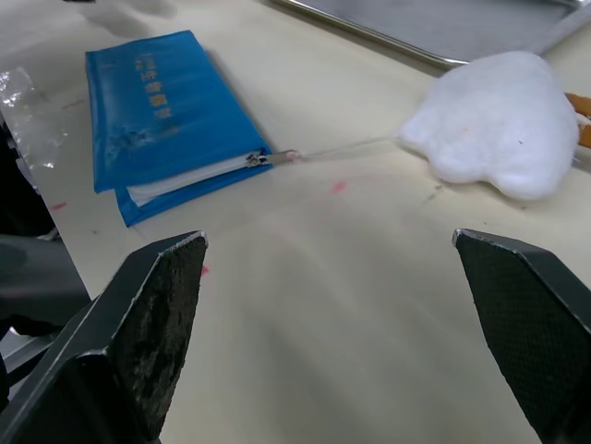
Query: How wide does the white plush toy located at (x=495, y=122) measure?
Options: 4.5 inches | 10.8 inches | 7.0 inches | 2.9 inches
Result: 2.9 inches
Query: Could you estimate how far the white plush toy located at (x=495, y=122) is from the camera?
Options: 4.2 inches | 6.4 inches
Result: 6.4 inches
